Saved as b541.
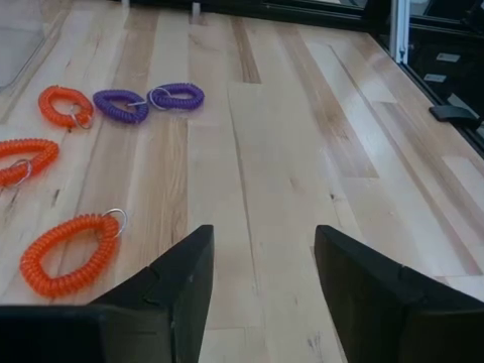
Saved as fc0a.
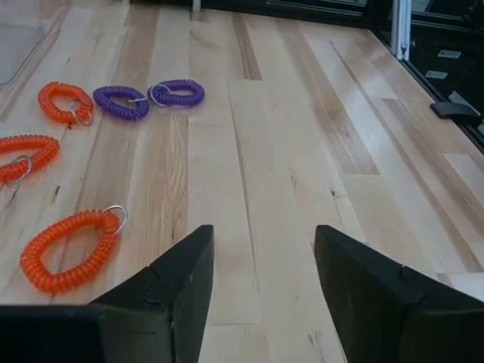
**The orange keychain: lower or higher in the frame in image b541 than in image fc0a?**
lower

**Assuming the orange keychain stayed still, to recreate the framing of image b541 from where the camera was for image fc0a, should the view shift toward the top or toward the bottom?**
toward the top

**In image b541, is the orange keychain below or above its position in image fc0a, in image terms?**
below

